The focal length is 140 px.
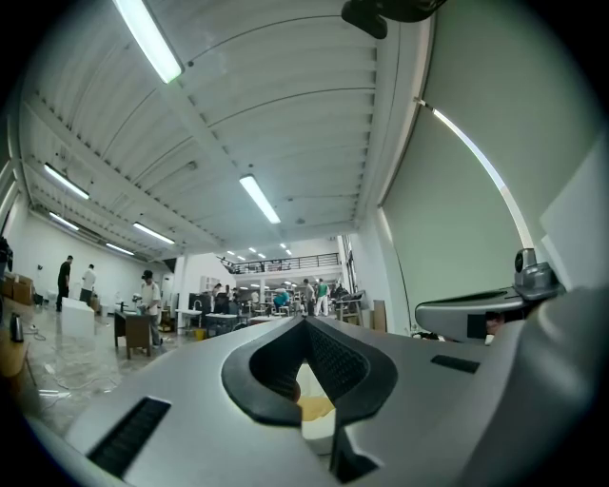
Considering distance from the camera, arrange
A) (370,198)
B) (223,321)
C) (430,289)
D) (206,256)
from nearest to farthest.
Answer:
(430,289) < (370,198) < (223,321) < (206,256)

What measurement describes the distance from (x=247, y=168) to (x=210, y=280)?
4.180m

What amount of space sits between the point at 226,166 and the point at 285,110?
991 mm

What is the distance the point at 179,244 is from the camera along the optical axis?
3.761 m

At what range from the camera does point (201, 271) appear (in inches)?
162.92

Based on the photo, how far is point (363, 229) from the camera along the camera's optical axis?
2.955 meters

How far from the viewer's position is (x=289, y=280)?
197.23 inches

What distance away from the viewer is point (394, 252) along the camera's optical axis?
1989mm

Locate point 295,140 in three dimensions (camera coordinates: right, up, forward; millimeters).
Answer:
(-85, 1224, 1485)

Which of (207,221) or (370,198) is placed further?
(207,221)

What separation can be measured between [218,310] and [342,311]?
3576 mm

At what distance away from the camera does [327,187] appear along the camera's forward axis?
2292mm

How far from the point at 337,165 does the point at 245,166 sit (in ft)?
4.182

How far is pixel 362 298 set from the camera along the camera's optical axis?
11.754 ft

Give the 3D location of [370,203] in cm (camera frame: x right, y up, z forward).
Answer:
(117.4, 71.2, 231.7)

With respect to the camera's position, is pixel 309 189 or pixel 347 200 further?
pixel 347 200

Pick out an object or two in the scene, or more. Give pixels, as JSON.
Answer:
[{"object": "seat", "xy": [314, 404]}]

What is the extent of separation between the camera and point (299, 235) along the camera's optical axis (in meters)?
3.542
